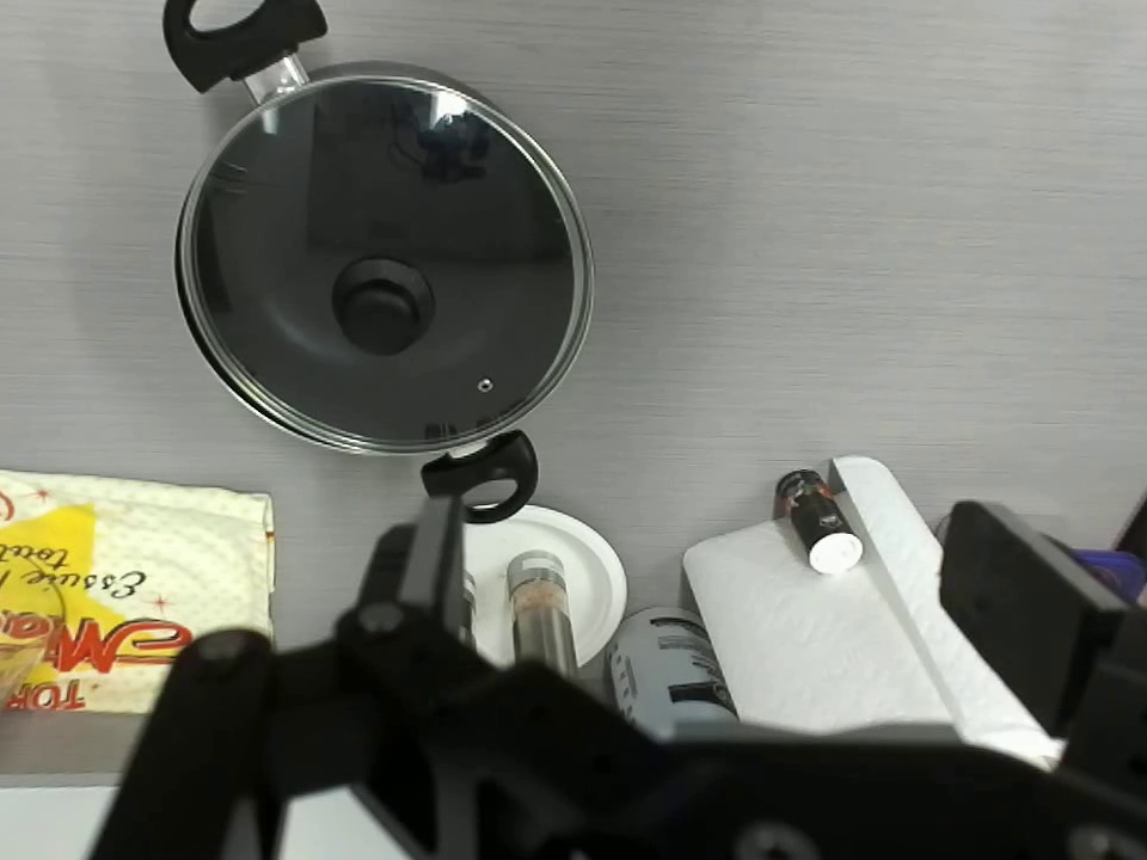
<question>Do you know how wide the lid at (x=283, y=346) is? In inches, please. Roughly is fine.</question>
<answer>9 in</answer>
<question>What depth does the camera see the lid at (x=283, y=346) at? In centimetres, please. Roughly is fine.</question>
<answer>56 cm</answer>
